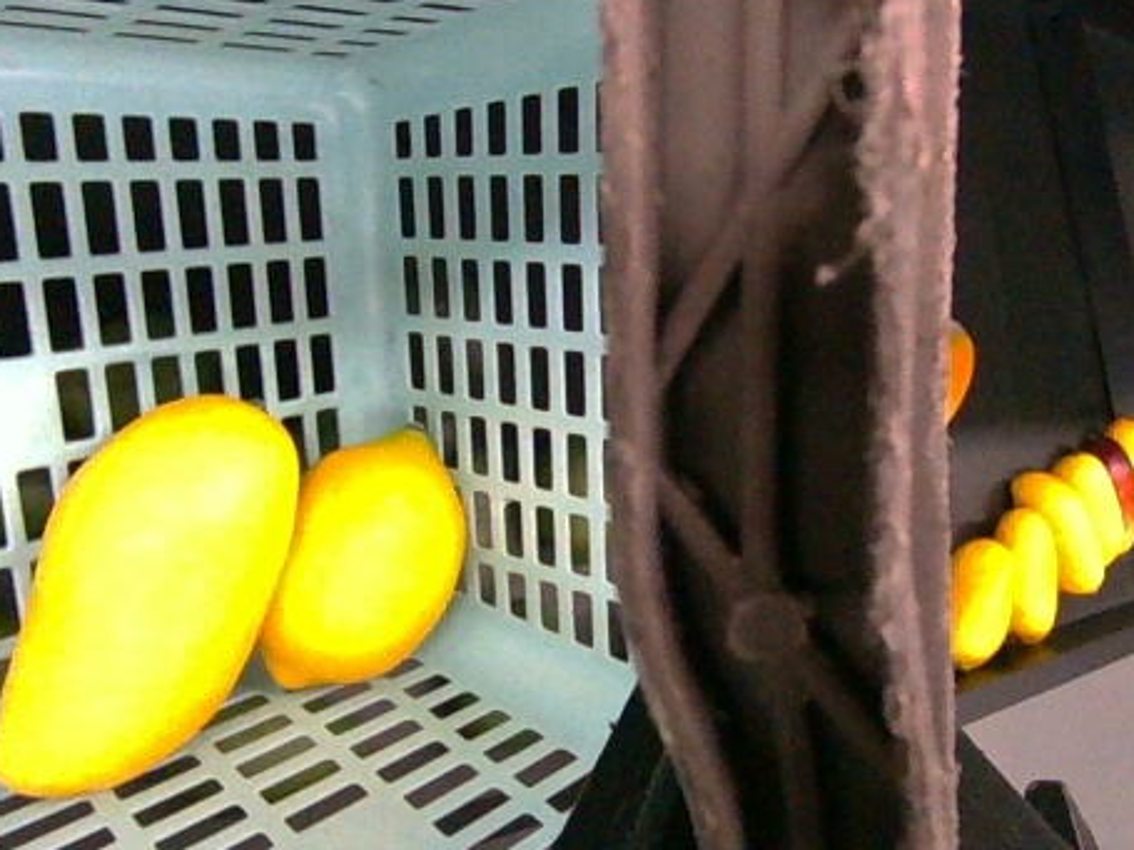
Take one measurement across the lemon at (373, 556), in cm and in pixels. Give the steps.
Physical size ≈ 8.6 cm
Opposite edges: (338, 684), (409, 430)
Size in the image = √((409 − 338)² + (684 − 430)²) = 264 px
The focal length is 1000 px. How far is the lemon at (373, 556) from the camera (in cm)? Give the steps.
Depth = focal length × physical size / size in the image = 1000 × 8.6 / 264 = 32.6 cm
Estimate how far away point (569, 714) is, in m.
0.32
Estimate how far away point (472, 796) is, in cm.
28.4
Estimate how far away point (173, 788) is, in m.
0.29
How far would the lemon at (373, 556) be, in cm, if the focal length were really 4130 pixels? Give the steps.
Depth = focal length × physical size / size in the image = 4130 × 8.6 / 264 = 134.5 cm
